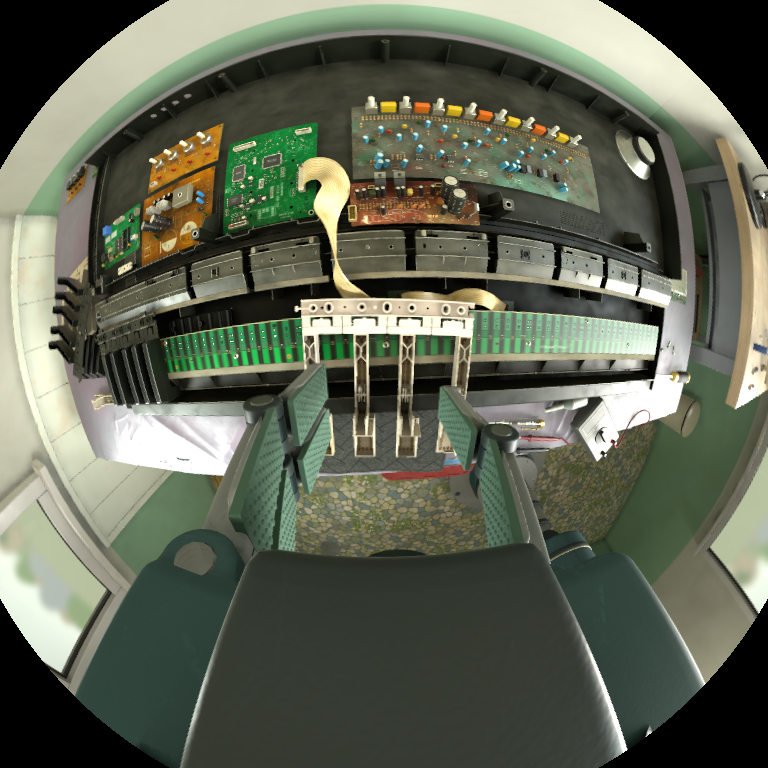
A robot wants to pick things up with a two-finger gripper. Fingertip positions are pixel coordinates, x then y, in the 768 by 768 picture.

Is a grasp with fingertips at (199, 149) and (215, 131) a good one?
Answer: Yes

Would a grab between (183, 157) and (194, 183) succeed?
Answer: No

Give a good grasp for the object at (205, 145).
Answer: [[197, 151], [217, 129]]

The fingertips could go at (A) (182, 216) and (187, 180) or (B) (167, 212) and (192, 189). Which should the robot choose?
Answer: A

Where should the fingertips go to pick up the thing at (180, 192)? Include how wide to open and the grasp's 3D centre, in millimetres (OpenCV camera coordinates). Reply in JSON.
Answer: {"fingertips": [[184, 223], [186, 175]], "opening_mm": 70, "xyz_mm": [-239, -223, 198]}

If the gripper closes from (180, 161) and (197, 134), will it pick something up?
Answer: Yes

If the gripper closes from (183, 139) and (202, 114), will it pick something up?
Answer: No

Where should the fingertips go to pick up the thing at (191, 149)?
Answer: [[180, 159], [199, 136]]

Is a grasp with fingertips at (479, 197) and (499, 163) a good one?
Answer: No

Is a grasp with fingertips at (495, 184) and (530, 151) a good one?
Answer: Yes

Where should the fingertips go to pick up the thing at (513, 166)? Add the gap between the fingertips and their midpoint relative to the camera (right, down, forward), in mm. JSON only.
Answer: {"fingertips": [[511, 154], [517, 179]], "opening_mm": 35, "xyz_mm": [144, -240, 198]}

